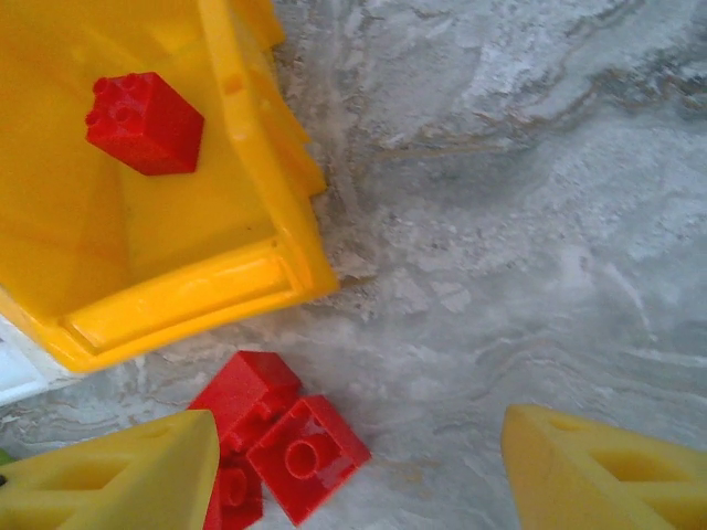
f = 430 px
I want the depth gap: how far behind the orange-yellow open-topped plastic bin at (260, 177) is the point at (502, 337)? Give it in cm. 3 centimeters behind.
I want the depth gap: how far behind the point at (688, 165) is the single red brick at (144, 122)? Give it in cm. 3 centimeters behind.
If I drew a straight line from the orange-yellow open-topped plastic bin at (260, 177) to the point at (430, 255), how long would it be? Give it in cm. I get 8 centimeters.
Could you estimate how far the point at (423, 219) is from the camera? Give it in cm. I'd say 18 centimeters.
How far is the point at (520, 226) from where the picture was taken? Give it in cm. I'd say 17 centimeters.
